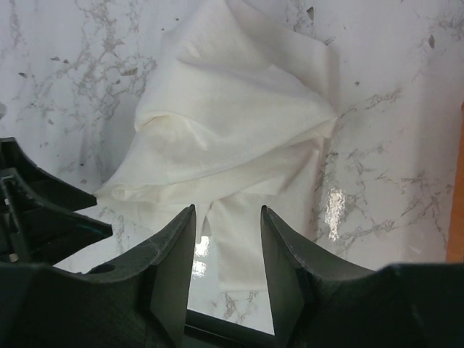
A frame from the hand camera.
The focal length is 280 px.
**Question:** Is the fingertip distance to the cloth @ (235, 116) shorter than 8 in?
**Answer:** yes

